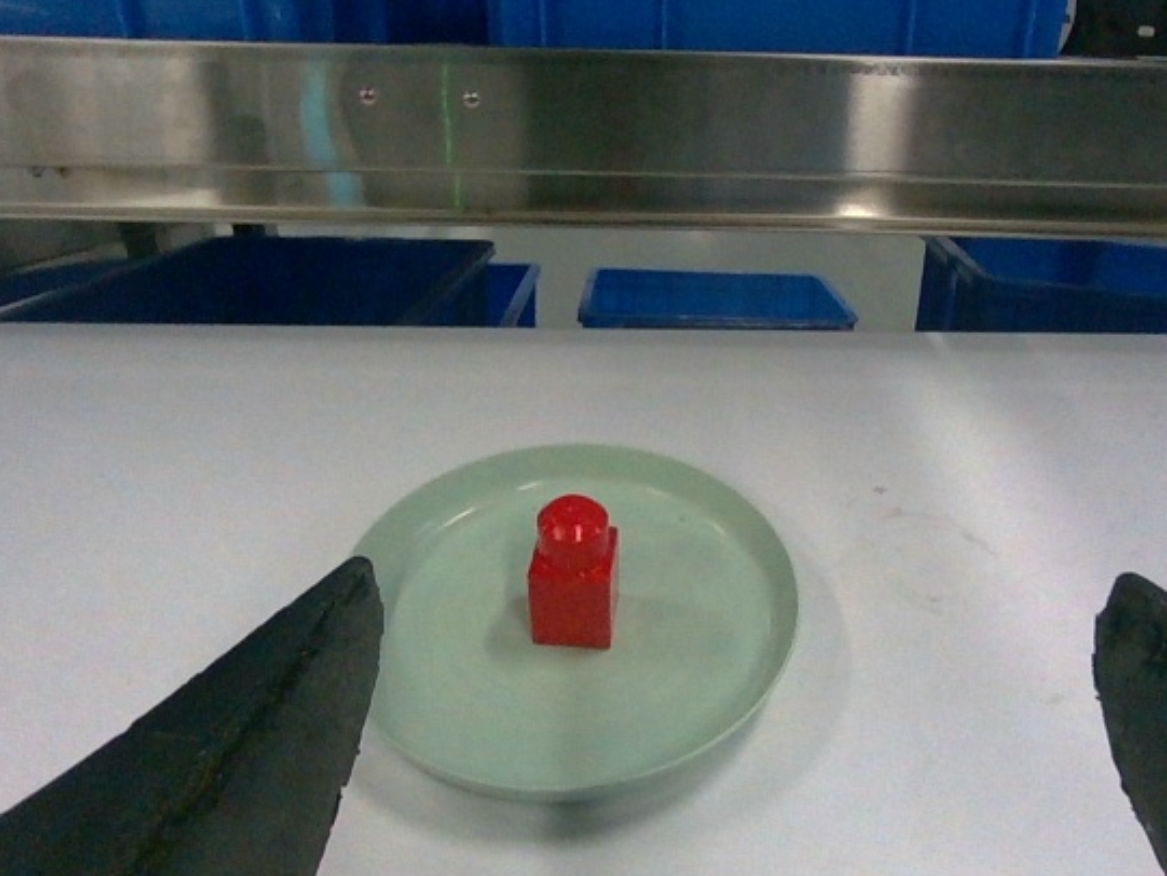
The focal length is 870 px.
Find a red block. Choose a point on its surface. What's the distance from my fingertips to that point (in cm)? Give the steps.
Where the fingertips would meet: pixel (730, 594), depth: about 10.1 cm
Red block: pixel (577, 572), depth: about 31.6 cm
Forward = object depth - fingertip depth = 31.6 - 10.1 = 21.5 cm
Right of the fingertips: about -3.7 cm
Down from the fingertips: about 4.0 cm
Distance = sqrt(forward^2 + right^2 + down^2) = sqrt(21.5^2 + (-3.7)^2 + 4.0^2) = 22.2 cm
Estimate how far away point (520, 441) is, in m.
0.46
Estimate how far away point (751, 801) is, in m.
0.28
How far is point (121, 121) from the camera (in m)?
0.48
